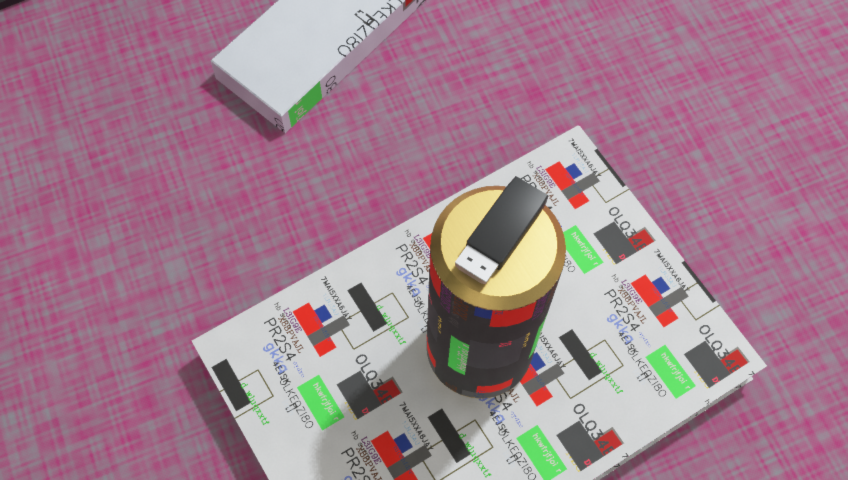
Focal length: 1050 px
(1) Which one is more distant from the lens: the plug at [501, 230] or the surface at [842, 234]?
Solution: surface at [842, 234]
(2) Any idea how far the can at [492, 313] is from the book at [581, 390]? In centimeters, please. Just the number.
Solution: 13.7
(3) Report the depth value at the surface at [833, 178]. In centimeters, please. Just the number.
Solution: 59.7
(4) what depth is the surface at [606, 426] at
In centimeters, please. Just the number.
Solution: 51.3
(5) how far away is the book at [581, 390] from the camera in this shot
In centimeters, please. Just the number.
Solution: 52.0
